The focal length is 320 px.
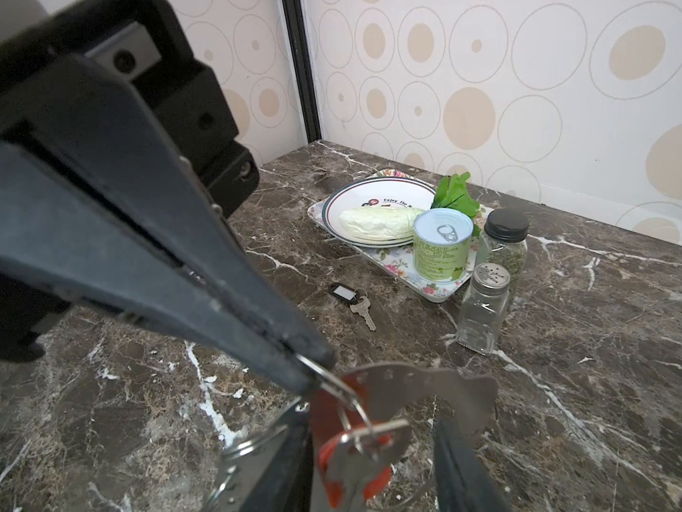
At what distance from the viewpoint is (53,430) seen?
338mm

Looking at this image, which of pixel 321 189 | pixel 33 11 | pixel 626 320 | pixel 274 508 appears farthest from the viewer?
pixel 321 189

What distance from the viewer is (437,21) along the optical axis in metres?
0.55

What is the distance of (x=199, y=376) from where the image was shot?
359 millimetres

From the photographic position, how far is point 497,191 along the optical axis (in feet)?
1.98

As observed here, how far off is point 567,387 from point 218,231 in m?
0.35

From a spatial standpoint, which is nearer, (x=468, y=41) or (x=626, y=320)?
(x=626, y=320)

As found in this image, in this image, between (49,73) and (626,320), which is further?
(626,320)

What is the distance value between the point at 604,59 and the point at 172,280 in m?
0.58

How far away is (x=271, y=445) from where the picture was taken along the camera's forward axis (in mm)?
262

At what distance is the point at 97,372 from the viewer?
0.38 metres

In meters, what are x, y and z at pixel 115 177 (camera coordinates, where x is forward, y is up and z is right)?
(0.072, 0.015, -0.047)

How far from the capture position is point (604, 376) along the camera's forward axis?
0.943ft

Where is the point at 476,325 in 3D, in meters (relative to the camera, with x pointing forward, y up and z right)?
(0.303, -0.065, 0.135)

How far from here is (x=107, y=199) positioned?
0.240 ft

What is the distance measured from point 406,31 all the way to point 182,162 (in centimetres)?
66.1

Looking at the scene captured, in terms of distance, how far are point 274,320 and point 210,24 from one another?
2.545 feet

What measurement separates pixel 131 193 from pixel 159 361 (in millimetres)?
370

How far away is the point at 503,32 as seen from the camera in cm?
48.1

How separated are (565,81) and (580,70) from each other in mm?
21

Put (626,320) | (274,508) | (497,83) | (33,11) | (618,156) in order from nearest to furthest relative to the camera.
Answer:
1. (274,508)
2. (33,11)
3. (626,320)
4. (618,156)
5. (497,83)

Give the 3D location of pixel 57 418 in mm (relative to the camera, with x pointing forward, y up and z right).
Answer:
(348, -152, -280)
